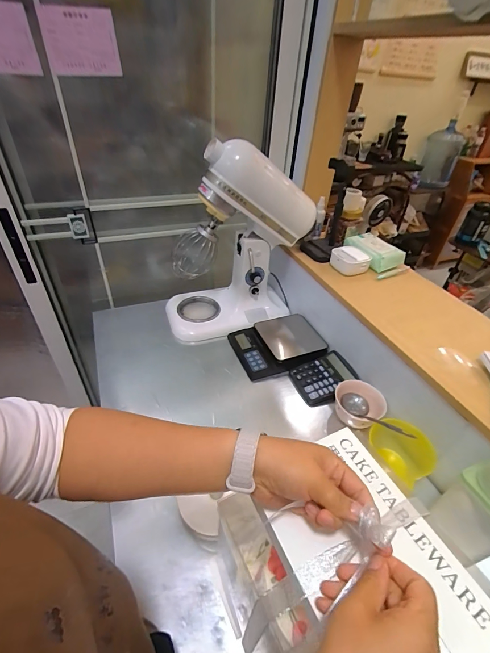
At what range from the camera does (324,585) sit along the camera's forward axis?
27.8 centimetres

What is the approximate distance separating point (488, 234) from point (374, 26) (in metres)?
2.064

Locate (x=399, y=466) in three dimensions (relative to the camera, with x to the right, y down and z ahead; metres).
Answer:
(0.323, 0.292, 0.658)

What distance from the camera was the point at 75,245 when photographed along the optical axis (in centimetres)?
149.2

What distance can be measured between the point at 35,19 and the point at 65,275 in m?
1.068

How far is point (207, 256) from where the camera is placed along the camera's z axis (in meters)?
0.918

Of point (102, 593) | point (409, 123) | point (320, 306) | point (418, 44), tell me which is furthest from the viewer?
point (409, 123)

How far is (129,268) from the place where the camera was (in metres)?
1.583

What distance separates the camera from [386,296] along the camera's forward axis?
81.1cm

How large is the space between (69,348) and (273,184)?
90.0 centimetres

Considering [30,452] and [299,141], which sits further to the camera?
[299,141]

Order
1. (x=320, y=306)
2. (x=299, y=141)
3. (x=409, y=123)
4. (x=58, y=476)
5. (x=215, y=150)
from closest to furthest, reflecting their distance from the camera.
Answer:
(x=58, y=476) < (x=215, y=150) < (x=299, y=141) < (x=320, y=306) < (x=409, y=123)

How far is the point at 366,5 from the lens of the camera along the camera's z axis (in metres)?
0.714

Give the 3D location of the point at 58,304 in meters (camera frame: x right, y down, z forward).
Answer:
(-0.620, -0.073, 1.053)

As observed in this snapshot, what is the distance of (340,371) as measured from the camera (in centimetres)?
83.5

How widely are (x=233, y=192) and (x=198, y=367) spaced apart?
0.481 metres

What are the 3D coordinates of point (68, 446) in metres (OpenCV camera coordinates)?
(-0.179, 0.122, 0.320)

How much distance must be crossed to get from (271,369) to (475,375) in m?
0.439

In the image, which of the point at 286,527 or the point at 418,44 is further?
the point at 418,44

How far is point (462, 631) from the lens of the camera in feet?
0.873

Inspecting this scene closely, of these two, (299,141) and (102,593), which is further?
(299,141)

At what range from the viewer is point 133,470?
31.0 cm

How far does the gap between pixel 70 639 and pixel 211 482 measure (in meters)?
0.138
